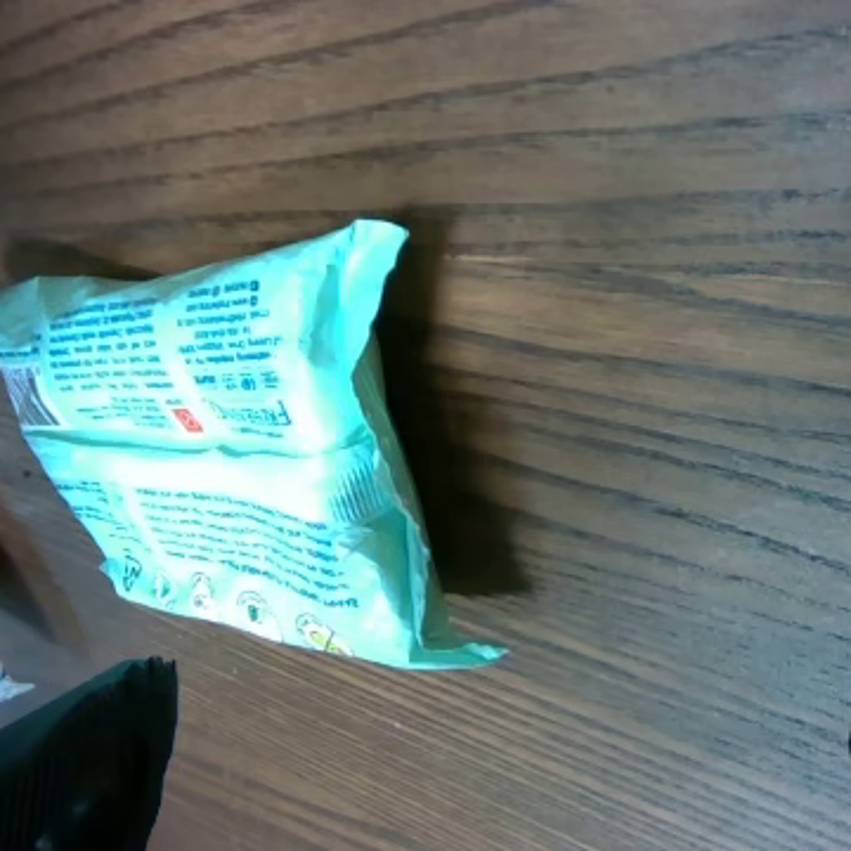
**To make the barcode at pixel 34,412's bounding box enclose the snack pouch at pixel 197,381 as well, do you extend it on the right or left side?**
right

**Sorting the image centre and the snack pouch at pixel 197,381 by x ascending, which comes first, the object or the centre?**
the object

